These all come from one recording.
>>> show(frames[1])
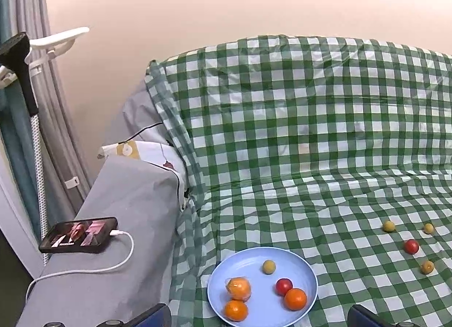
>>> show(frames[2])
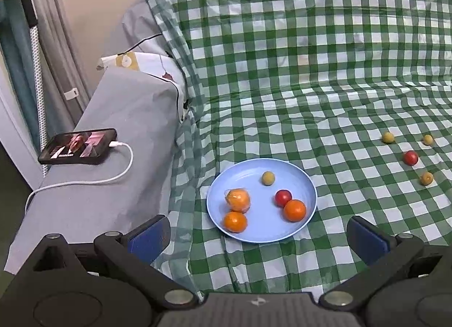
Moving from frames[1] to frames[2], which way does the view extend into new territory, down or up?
down
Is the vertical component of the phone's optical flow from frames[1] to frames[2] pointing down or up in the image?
up
